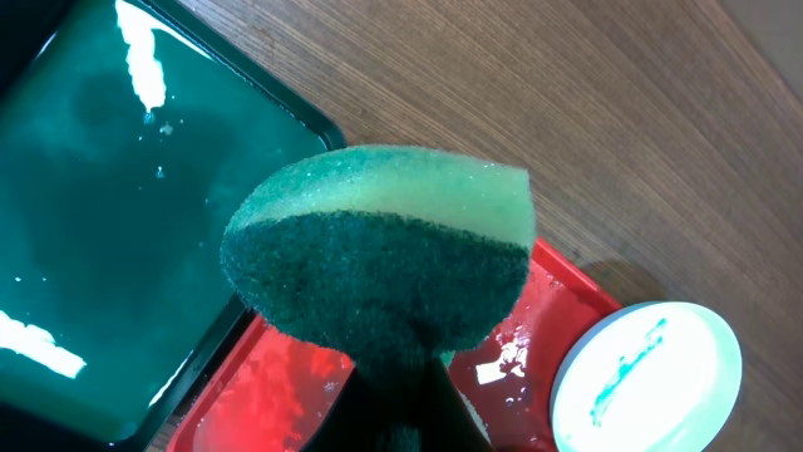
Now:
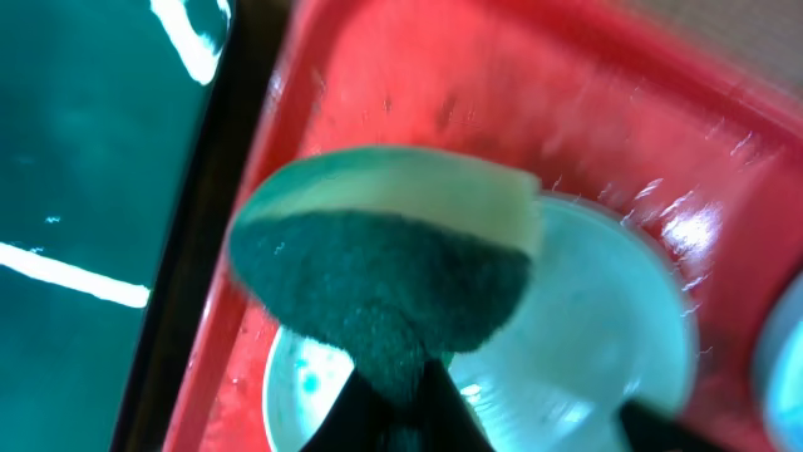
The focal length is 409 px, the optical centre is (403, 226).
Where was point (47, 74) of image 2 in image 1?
[217, 166]
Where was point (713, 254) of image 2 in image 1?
[533, 332]
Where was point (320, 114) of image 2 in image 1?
hidden
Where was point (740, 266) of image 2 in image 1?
[546, 342]
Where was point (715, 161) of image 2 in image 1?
[537, 282]
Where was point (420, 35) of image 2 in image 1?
hidden
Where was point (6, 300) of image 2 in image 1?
[131, 281]
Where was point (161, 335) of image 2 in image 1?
[216, 323]
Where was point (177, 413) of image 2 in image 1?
[215, 374]
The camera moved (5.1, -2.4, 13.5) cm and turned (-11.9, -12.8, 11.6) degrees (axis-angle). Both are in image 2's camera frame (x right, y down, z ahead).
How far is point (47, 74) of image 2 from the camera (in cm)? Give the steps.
Match in image 1: (217, 166)
Lens distortion: small
Without the rotation = (217, 166) rotated by (11.9, 12.8, -11.6) degrees = (297, 113)
Parallax in x = 297 - 47 = 250 px
Pixels from centre = 297 - 403 = -106 px
Depth = (focal length * move right - pixels from centre * move ahead) / parallax = (409 * 5.1 - (-106) * 13.5) / 250 = (2085.9 - (-1431)) / 250 = 3516.9 / 250 = 14.1 cm
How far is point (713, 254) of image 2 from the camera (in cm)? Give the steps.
Match in image 1: (533, 332)
Lens distortion: small
Without the rotation = (533, 332) rotated by (11.9, 12.8, -11.6) degrees = (650, 212)
Parallax in x = 650 - 713 = -63 px
Pixels from centre = 650 - 403 = 247 px
Depth = (focal length * move right - pixels from centre * move ahead) / parallax = (409 * 5.1 - 247 * 13.5) / (-63) = (2085.9 - 3334.5) / (-63) = -1248.6 / (-63) = 19.8 cm
